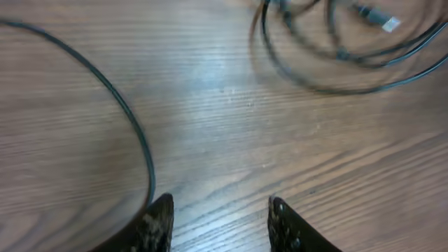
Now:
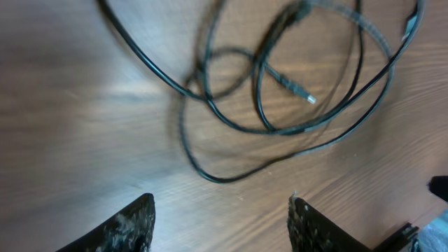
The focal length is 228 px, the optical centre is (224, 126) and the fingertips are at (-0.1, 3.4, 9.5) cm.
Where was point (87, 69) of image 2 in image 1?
out of view
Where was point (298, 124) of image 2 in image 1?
[379, 53]
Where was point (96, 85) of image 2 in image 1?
out of view
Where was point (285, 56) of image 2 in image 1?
out of view
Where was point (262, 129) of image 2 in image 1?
[337, 54]
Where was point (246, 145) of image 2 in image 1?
[317, 71]
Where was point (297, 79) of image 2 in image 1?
[373, 6]
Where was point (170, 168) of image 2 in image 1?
[251, 77]
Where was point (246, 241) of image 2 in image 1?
[324, 181]
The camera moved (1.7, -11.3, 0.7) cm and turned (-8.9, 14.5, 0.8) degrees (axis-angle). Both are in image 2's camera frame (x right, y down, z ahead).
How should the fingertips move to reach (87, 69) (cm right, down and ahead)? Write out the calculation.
In image 1: out of view, so can't triangulate
Estimated depth ≈ 14.9 cm
Right of the camera = (x - centre x) * depth / focal length = (87 - 224) * 14.9 / 228 = -9.0 cm
Down from the camera = (y - centre y) * depth / focal length = (69 - 126) * 14.9 / 228 = -3.7 cm
Offset = (right, down, depth) - fingertips = (-9.0, -3.7, 14.9) - (-0.1, 3.4, 9.5) = (-8.9, -7.1, 5.4) cm
If I closed now, would that point be between the fingertips? no
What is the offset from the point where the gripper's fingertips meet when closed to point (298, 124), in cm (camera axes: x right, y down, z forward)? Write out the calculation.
In image 1: (379, 53)
Lens distortion: small
Without the rotation = (379, 53) rotated by (8.9, -14.5, -0.8) degrees = (311, 22)
Parallax in y = 22 - 124 = -102 px
Pixels from centre = 22 - 126 = -104 px
Depth = (focal length * move down - pixels from centre * move ahead) / parallax = (228 * (-11.3) - (-104) * 0.7) / (-102) = (-2576.4 - (-72.8)) / (-102) = -2503.6 / (-102) = 24.5 cm
Right of the camera = (x - centre x) * depth / focal length = (298 - 224) * 24.5 / 228 = 8.0 cm
Down from the camera = (y - centre y) * depth / focal length = (124 - 126) * 24.5 / 228 = -0.2 cm
Offset = (right, down, depth) - fingertips = (8.0, -0.2, 24.5) - (-0.1, 3.4, 9.5) = (8.1, -3.6, 15.0) cm
If I closed now, would that point be between the fingertips? no
